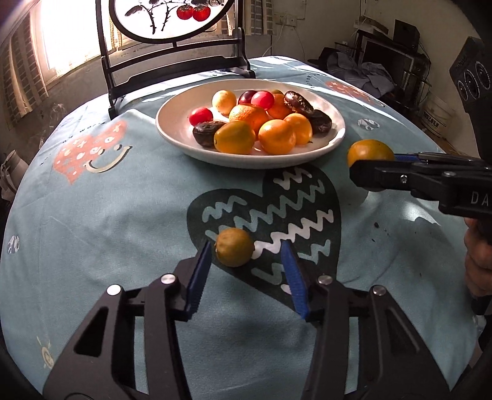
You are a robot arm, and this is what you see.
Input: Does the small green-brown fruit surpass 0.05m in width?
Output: No.
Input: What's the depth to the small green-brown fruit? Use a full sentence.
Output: By my estimate, the small green-brown fruit is 0.121m from the camera.
